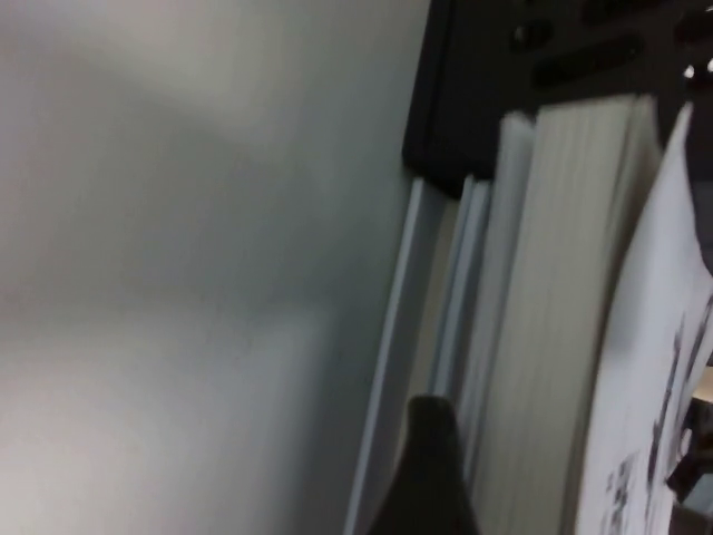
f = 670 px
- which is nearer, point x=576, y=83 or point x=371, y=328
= point x=576, y=83
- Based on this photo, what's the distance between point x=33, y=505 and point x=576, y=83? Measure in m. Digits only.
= 0.159
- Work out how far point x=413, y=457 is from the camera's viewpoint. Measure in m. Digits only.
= 0.090
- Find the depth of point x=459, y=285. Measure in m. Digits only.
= 0.189
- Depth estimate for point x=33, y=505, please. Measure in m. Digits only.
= 0.121
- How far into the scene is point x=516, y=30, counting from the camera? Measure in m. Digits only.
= 0.191
